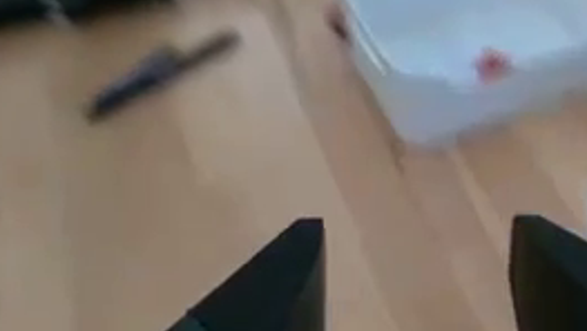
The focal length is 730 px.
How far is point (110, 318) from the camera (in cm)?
45.5
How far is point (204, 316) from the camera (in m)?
0.073
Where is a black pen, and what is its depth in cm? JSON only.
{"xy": [168, 61], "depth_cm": 61.2}
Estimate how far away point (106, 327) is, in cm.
45.2
